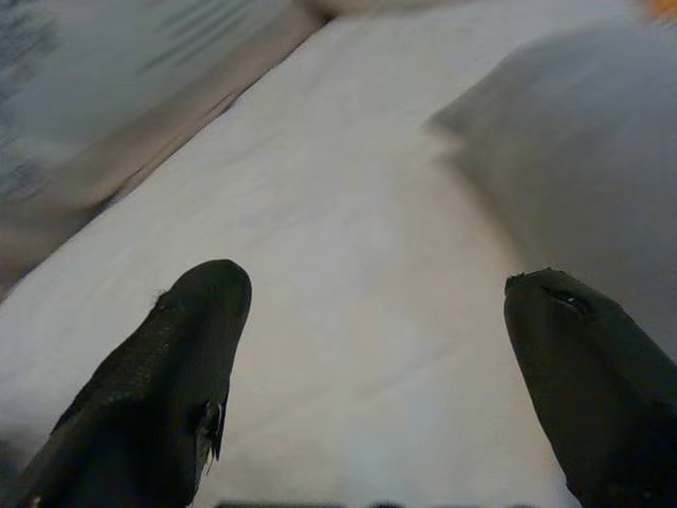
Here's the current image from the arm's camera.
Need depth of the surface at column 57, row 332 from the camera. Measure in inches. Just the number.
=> 18.6
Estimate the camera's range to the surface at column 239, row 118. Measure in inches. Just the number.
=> 31.2
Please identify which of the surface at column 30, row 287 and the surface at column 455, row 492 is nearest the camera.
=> surface at column 455, row 492
